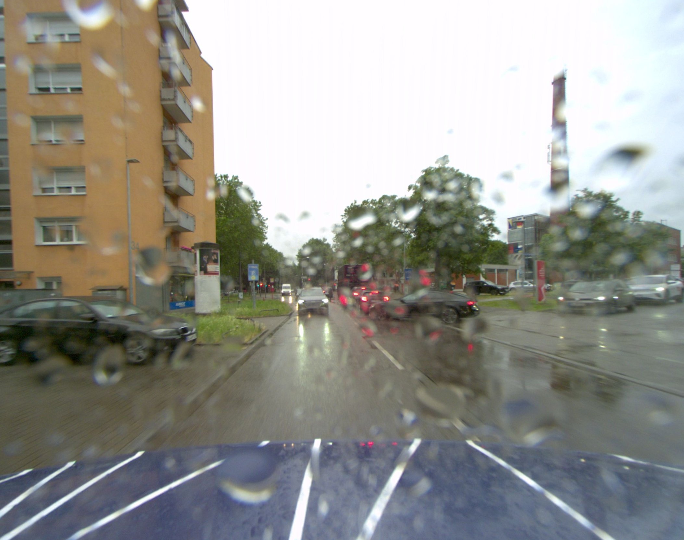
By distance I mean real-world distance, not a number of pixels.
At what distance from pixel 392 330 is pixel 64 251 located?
17914 mm

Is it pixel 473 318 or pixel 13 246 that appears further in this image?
pixel 13 246

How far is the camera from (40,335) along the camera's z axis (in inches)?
212

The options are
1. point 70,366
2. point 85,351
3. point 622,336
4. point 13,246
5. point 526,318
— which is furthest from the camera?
point 13,246

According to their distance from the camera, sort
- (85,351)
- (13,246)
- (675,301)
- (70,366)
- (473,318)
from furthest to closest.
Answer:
1. (675,301)
2. (13,246)
3. (473,318)
4. (70,366)
5. (85,351)

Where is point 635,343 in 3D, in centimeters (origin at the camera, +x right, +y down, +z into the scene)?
(741, 192, 808)

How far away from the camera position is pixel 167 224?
758 inches

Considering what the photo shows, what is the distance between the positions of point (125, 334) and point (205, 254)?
10.8 metres

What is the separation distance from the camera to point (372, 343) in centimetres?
869

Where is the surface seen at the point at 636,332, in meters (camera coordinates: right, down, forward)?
(8.68, 1.91, 9.45)

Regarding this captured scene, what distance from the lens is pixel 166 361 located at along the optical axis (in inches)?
221

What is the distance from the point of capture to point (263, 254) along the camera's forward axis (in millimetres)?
58635

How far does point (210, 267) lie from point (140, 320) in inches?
375

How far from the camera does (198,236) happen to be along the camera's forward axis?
974 inches

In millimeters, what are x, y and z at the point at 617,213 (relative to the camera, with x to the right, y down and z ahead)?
(22492, -4482, 26813)

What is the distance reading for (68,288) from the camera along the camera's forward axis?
49.2 ft

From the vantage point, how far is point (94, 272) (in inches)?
597

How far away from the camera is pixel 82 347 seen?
538cm

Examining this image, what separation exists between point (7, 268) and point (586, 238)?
39.7m

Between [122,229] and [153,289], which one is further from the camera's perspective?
[153,289]

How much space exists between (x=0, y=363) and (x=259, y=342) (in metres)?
5.58

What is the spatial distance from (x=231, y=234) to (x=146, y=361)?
33.6m

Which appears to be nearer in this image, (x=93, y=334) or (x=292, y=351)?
(x=93, y=334)
